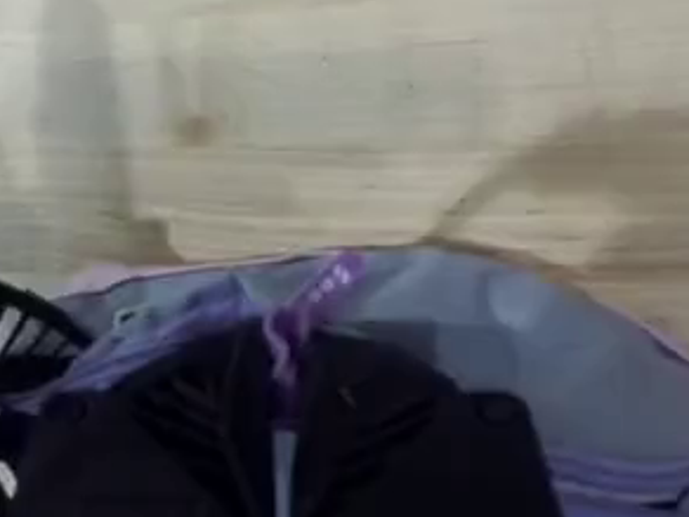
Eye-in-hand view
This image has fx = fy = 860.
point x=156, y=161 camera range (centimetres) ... 31
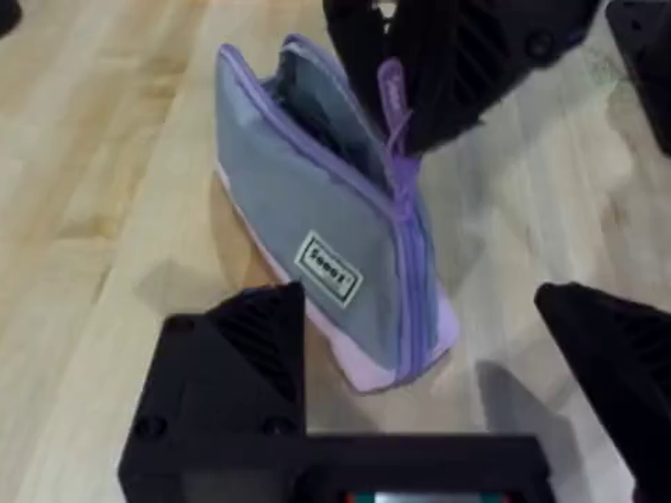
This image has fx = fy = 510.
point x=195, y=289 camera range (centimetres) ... 32
